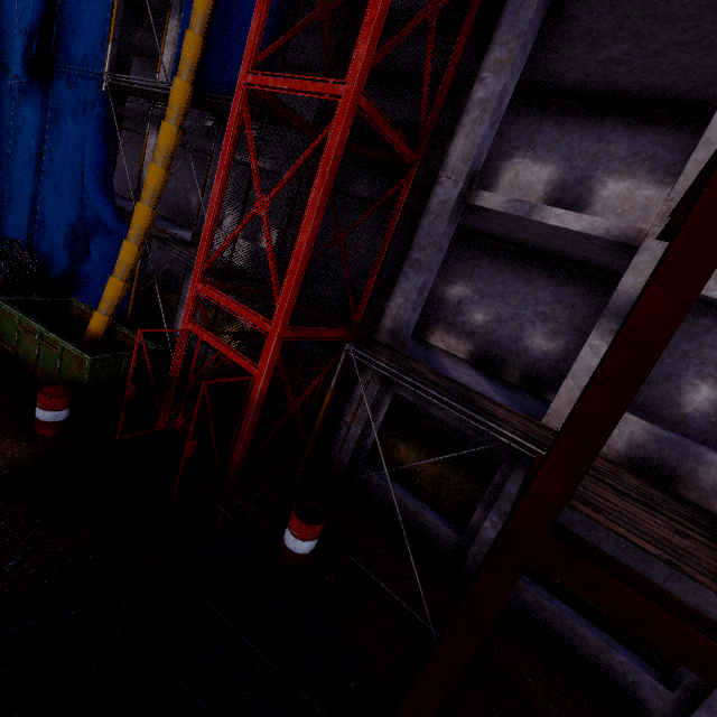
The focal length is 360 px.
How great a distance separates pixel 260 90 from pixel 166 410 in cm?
700

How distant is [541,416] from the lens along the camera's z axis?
326 inches

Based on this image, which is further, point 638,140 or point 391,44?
point 638,140

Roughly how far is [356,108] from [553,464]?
227 inches

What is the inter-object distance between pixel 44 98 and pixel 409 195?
16.0 meters

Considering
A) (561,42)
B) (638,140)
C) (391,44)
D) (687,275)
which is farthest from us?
(638,140)

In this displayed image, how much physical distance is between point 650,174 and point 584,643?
10.8 metres

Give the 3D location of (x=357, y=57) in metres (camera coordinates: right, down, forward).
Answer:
(-0.01, -4.49, 5.35)

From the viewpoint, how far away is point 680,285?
9.19 feet

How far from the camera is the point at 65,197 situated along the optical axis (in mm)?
13312

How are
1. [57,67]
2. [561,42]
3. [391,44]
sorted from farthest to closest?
1. [57,67]
2. [561,42]
3. [391,44]

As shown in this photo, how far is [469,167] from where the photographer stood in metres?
7.38

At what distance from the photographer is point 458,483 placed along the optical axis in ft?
35.2

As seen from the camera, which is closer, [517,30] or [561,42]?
[517,30]

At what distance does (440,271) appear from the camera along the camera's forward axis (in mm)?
11992

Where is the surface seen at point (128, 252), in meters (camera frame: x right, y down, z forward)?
(-5.82, -2.68, 9.07)

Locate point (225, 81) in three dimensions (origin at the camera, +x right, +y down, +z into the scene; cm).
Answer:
(-315, -657, 850)

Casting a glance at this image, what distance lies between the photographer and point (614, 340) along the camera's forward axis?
3.33 metres

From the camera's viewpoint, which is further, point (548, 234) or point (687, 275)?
point (548, 234)

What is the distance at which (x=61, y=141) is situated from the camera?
523 inches

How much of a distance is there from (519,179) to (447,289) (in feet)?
12.2

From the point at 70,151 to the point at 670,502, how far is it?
19316 mm

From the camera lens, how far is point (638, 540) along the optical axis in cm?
373
